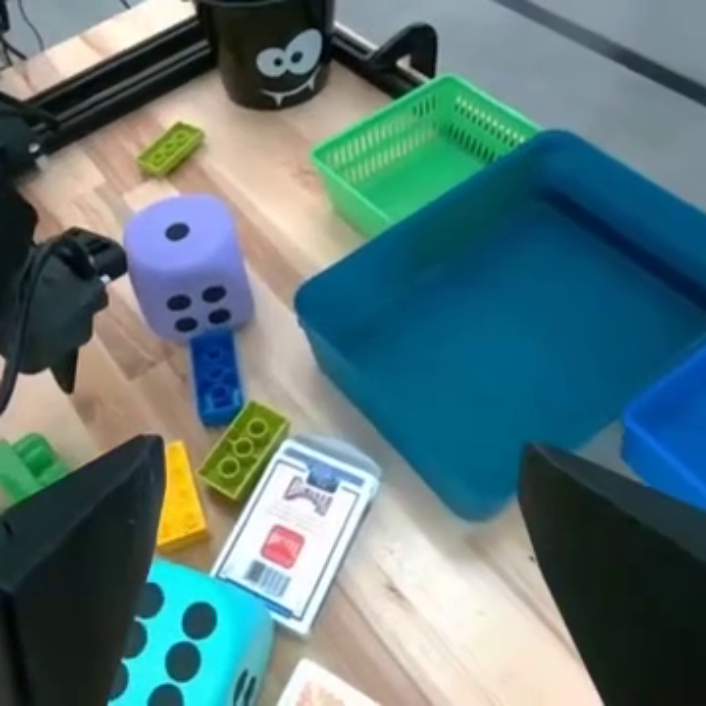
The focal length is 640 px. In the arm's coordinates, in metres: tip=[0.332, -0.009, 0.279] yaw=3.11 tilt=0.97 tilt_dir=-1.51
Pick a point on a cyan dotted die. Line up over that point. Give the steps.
Cyan dotted die: pixel (201, 630)
Spot straight below the gripper: (376, 689)
Gap right in the picture: about -0.080 m
Gap up in the picture: about 0.016 m
Picture right, in the arm's axes = (cos(yaw), sin(yaw)) = (cos(3.11), sin(3.11)) = (-1.000, 0.032)
Picture up, in the arm's axes = (-sin(yaw), cos(yaw)) = (-0.032, -1.000)
Move = gap right * picture right + gap up * picture up = -0.080 * (-1.000, 0.032) + 0.016 * (-0.032, -1.000) = (0.079, -0.019) m
Target = tip + move = (0.332, -0.009) + (0.079, -0.019) = (0.411, -0.028) m
Length of the move = sqrt(0.079^2 + (-0.019)^2) = 0.081 m
Lined up before moving (within 0.02 m)? 0.081 >= 0.02, so no
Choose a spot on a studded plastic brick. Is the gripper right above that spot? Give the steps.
Studded plastic brick: pixel (250, 442)
Spot straight below the gripper: (376, 689)
Gap right in the picture: about -0.071 m
Gap up in the picture: about 0.143 m
Picture right, in the arm's axes = (cos(yaw), sin(yaw)) = (cos(3.11), sin(3.11)) = (-1.000, 0.032)
Picture up, in the arm's axes = (-sin(yaw), cos(yaw)) = (-0.032, -1.000)
Move = gap right * picture right + gap up * picture up = -0.071 * (-1.000, 0.032) + 0.143 * (-0.032, -1.000) = (0.066, -0.145) m
Target = tip + move = (0.332, -0.009) + (0.066, -0.145) = (0.398, -0.154) m
Length of the move = sqrt(0.066^2 + (-0.145)^2) = 0.159 m
Lined up (within 0.02 m)? 0.159 >= 0.02, so no
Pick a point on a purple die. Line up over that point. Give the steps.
Purple die: pixel (189, 273)
Spot straight below the gripper: (376, 689)
Gap right in the picture: about -0.104 m
Gap up in the picture: about 0.239 m
Picture right, in the arm's axes = (cos(yaw), sin(yaw)) = (cos(3.11), sin(3.11)) = (-1.000, 0.032)
Picture up, in the arm's axes = (-sin(yaw), cos(yaw)) = (-0.032, -1.000)
Move = gap right * picture right + gap up * picture up = -0.104 * (-1.000, 0.032) + 0.239 * (-0.032, -1.000) = (0.096, -0.242) m
Target = tip + move = (0.332, -0.009) + (0.096, -0.242) = (0.428, -0.251) m
Length of the move = sqrt(0.096^2 + (-0.242)^2) = 0.260 m
Lined up before moving (within 0.02 m)? 0.260 >= 0.02, so no
